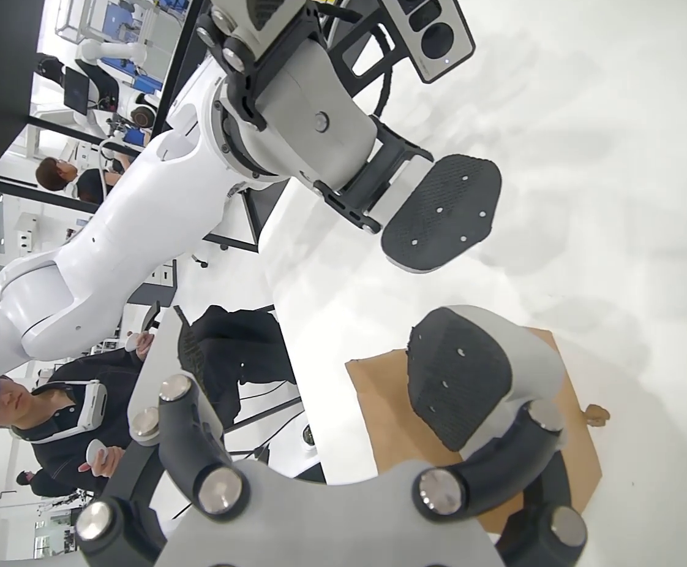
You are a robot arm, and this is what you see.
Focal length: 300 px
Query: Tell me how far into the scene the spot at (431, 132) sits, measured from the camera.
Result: approx. 26.2cm
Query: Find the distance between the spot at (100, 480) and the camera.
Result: approx. 85.2cm
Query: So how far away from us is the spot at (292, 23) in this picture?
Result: approx. 10.0cm
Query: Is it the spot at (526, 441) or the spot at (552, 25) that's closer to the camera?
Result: the spot at (526, 441)
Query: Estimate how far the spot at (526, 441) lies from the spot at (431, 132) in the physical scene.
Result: approx. 26.3cm
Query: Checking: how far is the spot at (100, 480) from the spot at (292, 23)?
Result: approx. 124.0cm
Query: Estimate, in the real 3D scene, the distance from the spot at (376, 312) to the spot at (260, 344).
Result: approx. 75.0cm
